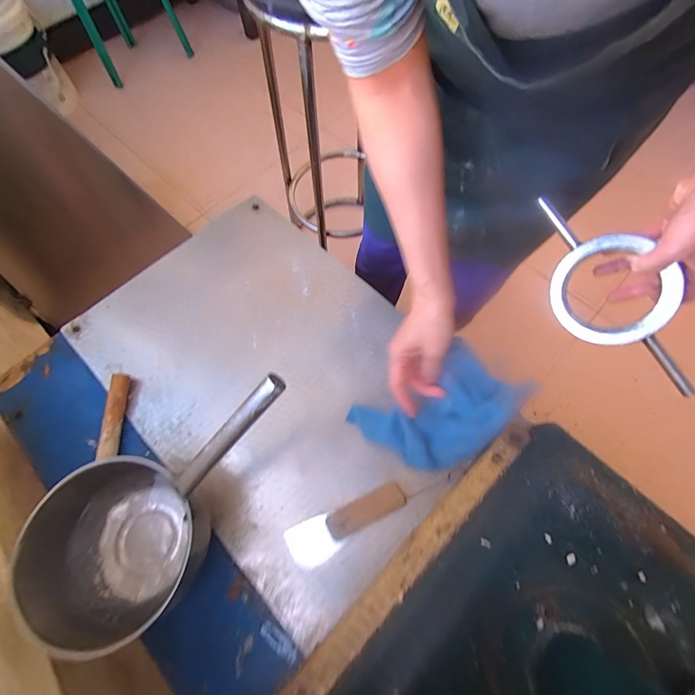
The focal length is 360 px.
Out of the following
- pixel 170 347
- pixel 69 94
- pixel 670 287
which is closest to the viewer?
pixel 670 287

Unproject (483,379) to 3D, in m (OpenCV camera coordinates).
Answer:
(0.165, 0.039, 0.441)

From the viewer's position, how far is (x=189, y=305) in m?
0.555

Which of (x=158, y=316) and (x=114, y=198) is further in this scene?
(x=114, y=198)

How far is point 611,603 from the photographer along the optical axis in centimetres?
35.6

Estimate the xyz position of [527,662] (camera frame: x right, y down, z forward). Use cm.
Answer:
(16.4, 28.8, 33.8)

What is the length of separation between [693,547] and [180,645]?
0.549m

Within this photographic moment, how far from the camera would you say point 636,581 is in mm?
364

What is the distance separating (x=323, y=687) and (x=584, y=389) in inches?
38.92

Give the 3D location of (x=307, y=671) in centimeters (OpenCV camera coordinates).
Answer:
(-3.9, 31.7, 36.3)

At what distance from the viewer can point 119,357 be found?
521 mm

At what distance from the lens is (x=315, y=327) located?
1.723 ft

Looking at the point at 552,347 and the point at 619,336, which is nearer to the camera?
the point at 619,336

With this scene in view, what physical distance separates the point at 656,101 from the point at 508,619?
0.537m

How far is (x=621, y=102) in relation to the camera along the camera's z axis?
1.191 feet

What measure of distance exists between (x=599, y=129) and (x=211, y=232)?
1.783ft

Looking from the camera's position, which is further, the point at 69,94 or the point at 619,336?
the point at 69,94

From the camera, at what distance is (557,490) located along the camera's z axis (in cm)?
40.1

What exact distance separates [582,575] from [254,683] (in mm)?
347

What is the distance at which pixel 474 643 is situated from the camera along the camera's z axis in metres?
0.353

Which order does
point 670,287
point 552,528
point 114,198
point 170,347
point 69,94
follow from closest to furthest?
point 670,287 < point 552,528 < point 170,347 < point 114,198 < point 69,94

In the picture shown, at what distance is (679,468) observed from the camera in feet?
3.166

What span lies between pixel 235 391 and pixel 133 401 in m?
0.137
